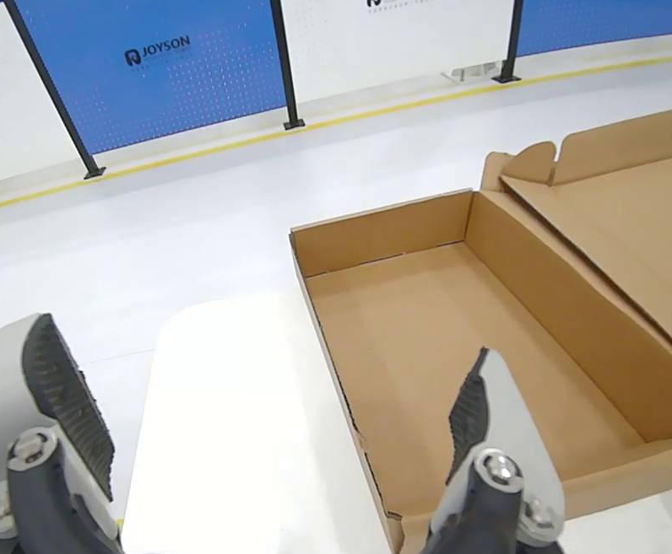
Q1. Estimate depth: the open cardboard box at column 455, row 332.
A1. around 16.2 inches

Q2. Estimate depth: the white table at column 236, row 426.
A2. around 13.5 inches

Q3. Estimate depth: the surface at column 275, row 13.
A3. around 99.5 inches

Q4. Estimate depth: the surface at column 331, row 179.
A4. around 87.2 inches

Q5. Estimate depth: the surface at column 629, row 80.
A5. around 112.1 inches

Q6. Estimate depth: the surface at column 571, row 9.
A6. around 113.9 inches

